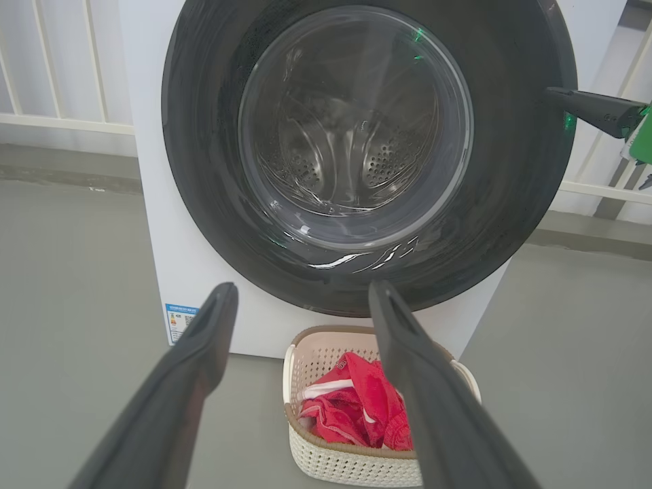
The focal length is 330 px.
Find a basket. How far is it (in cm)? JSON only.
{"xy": [337, 462], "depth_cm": 45.8}
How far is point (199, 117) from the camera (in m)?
0.426
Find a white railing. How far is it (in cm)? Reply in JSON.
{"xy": [80, 126], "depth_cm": 131.4}
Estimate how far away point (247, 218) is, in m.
0.497
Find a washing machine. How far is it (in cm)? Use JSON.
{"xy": [354, 140], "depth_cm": 49.2}
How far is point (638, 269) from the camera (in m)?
1.253
